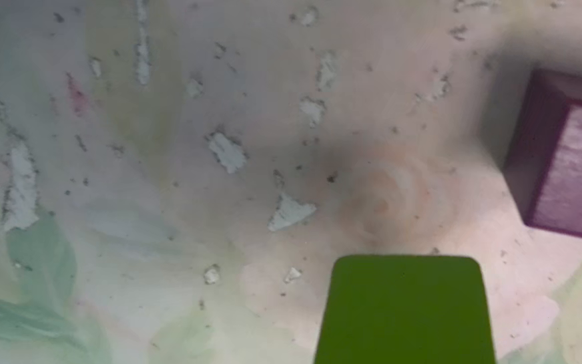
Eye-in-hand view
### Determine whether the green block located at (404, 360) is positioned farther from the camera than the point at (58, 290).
no

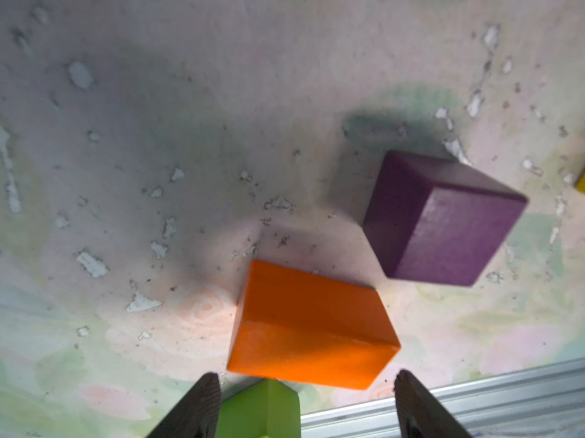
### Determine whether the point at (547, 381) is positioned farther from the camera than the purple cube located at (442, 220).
yes

